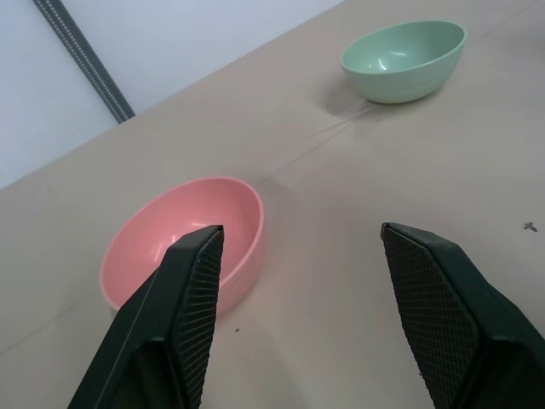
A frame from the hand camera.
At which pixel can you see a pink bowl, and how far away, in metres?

x=203, y=203, 0.312 m

